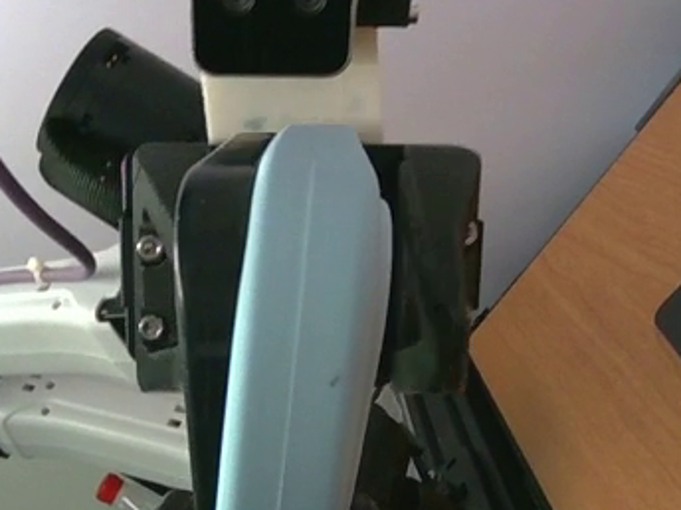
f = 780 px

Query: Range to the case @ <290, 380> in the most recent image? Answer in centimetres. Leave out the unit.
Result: 7.5
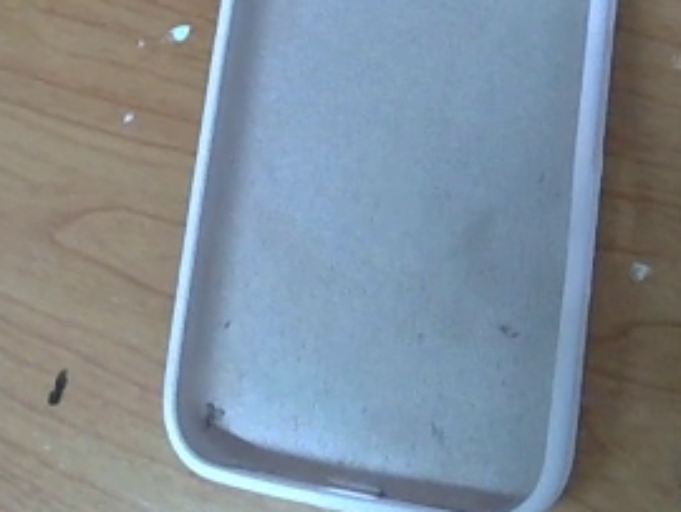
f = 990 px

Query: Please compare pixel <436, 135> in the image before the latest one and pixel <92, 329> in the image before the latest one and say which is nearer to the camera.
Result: pixel <92, 329> in the image before the latest one
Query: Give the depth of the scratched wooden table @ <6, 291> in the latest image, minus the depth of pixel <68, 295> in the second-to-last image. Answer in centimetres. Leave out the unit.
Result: -15.7
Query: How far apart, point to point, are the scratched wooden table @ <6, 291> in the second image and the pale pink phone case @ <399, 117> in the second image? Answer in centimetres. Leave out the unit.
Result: 9.6
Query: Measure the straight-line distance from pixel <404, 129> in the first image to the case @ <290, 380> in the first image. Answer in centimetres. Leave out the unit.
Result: 66.2
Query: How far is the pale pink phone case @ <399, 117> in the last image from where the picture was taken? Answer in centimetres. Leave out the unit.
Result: 18.6
